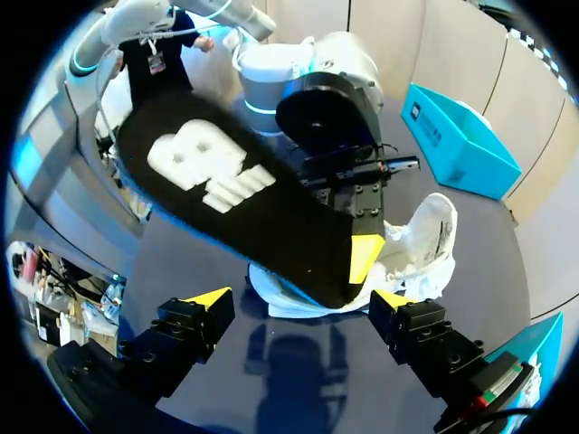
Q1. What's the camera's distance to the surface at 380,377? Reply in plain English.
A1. The surface at 380,377 sits 18.1 centimetres from the camera.

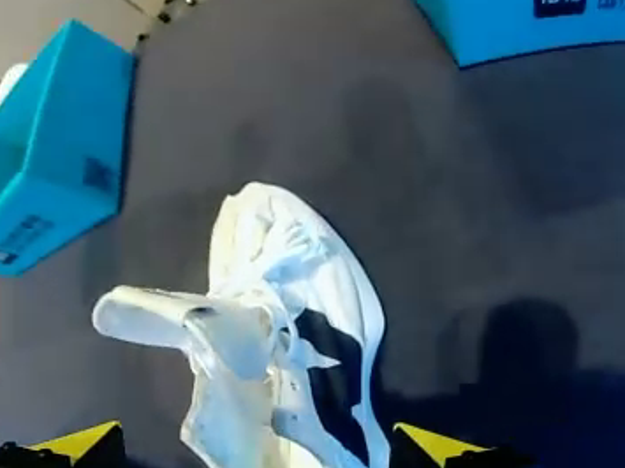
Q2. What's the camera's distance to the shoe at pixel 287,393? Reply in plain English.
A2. The shoe at pixel 287,393 sits 16.2 centimetres from the camera.

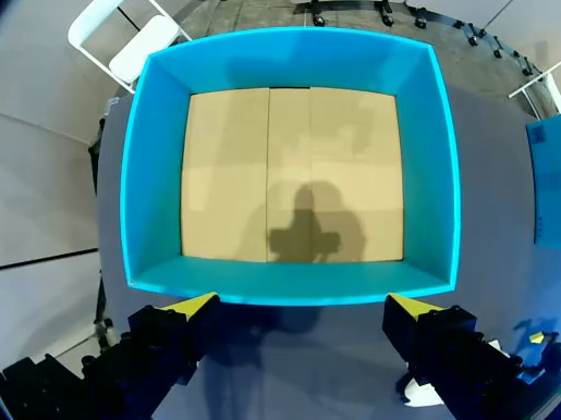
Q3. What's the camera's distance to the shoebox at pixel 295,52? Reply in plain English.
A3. The shoebox at pixel 295,52 sits 24.7 centimetres from the camera.

